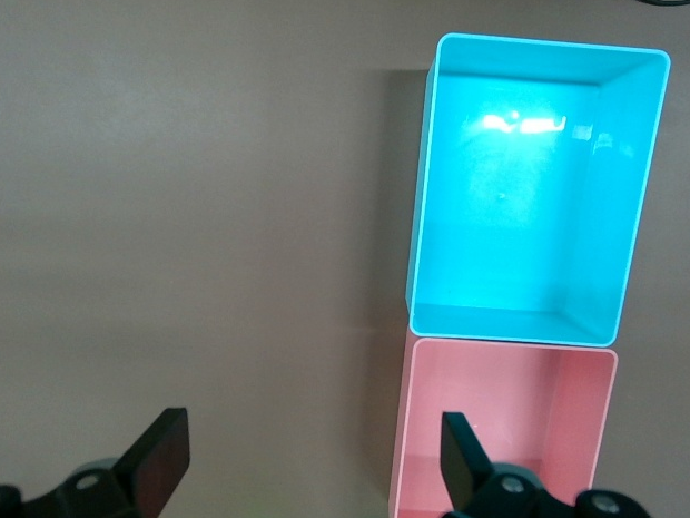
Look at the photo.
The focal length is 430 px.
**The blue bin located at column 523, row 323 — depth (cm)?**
Approx. 53.8 centimetres.

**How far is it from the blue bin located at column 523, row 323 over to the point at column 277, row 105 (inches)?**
Approx. 16.2 inches.

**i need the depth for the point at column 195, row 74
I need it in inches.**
Approx. 20.9 inches.

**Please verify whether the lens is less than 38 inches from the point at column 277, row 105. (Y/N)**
Y.

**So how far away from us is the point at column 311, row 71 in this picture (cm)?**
Approx. 53.1 centimetres.

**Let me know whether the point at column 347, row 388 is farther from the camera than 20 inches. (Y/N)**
Y.

